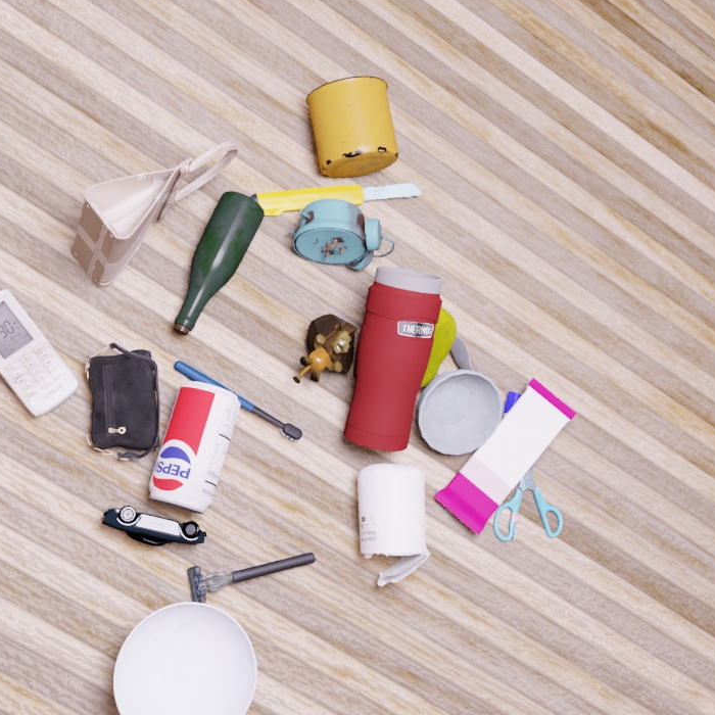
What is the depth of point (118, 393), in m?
0.988
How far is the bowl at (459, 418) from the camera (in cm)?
112.6
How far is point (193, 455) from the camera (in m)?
0.985
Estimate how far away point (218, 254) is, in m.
1.044
